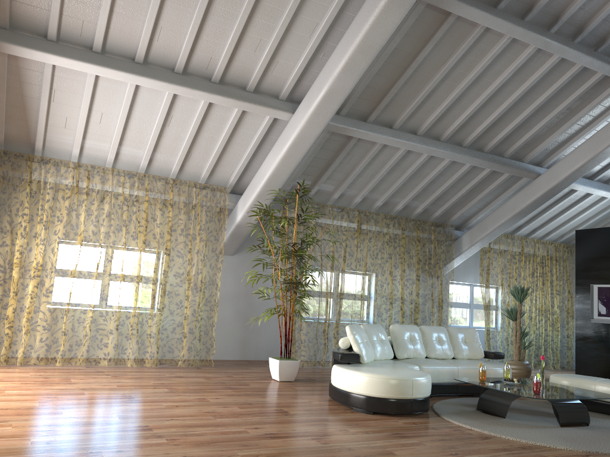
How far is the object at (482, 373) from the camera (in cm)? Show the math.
Edges: (482, 362), (481, 382)
Physical span ≈ 20.0 cm
Span in the image = √((482 − 481)² + (382 − 362)²) = 20 px
Focal length ≈ 530 px
Depth = focal length × physical span ÷ span in the image = 530 × 20.0 ÷ 20 = 530.0 cm
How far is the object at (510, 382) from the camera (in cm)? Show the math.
Edges: (503, 382), (520, 381)
Physical span ≈ 17.7 cm
Span in the image = √((520 − 503)² + (382 − 381)²) = 17 px
Depth = focal length × physical span ÷ span in the image = 530 × 17.7 ÷ 17 = 551.8 cm
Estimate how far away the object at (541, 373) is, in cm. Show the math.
Edges: (542, 355), (542, 388)
Physical span ≈ 33.9 cm
Span in the image = 388 − 355 = 33 px
Depth = focal length × physical span ÷ span in the image = 530 × 33.9 ÷ 33 = 544.5 cm
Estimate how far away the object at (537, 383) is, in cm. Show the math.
Edges: (537, 373), (536, 394)
Physical span ≈ 19.8 cm
Span in the image = √((537 − 536)² + (394 − 373)²) = 21 px
Depth = focal length × physical span ÷ span in the image = 530 × 19.8 ÷ 21 = 499.7 cm
